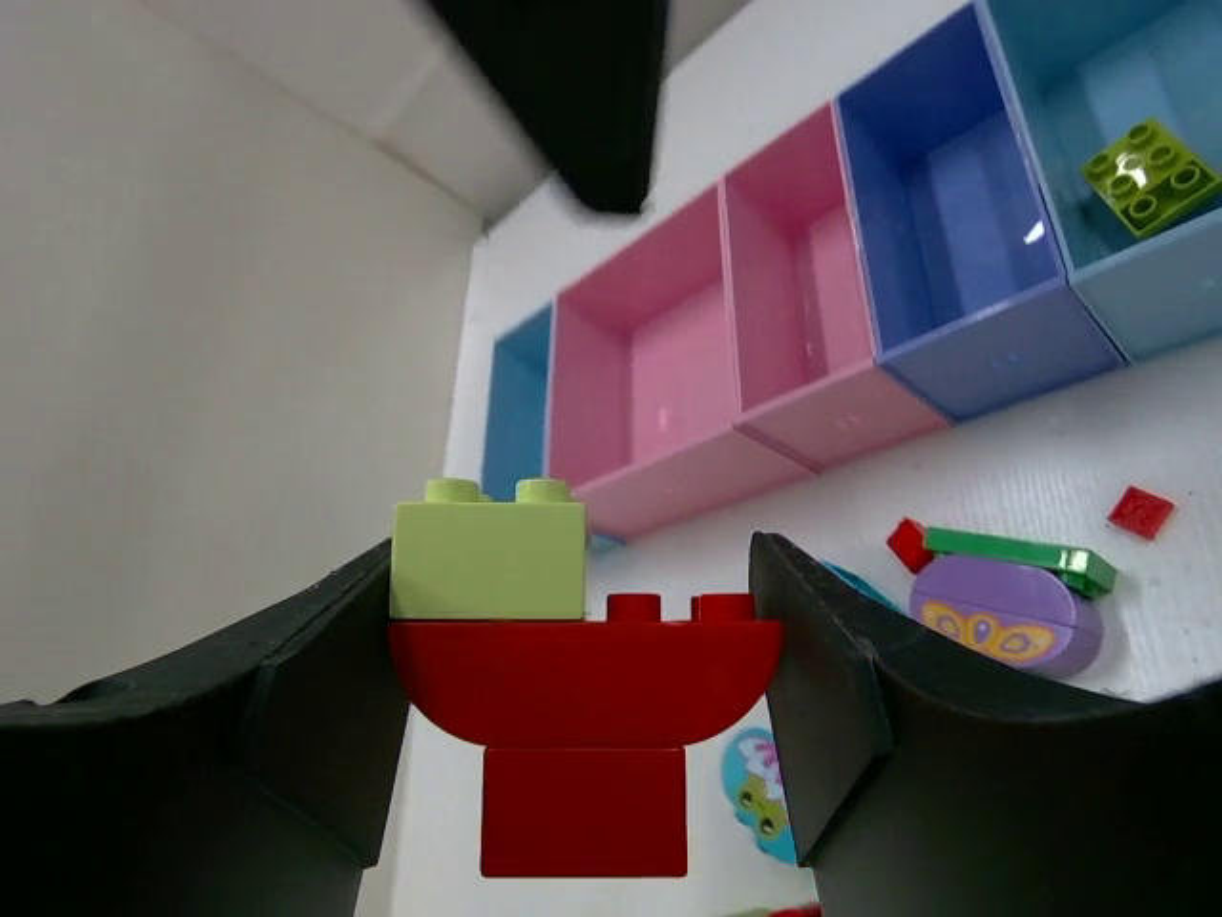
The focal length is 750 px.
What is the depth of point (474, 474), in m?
0.68
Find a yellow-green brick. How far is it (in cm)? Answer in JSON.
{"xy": [472, 558], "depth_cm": 12.1}
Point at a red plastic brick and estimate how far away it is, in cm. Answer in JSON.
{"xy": [569, 812], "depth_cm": 11.6}
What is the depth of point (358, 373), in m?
0.69
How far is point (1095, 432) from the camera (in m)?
0.31
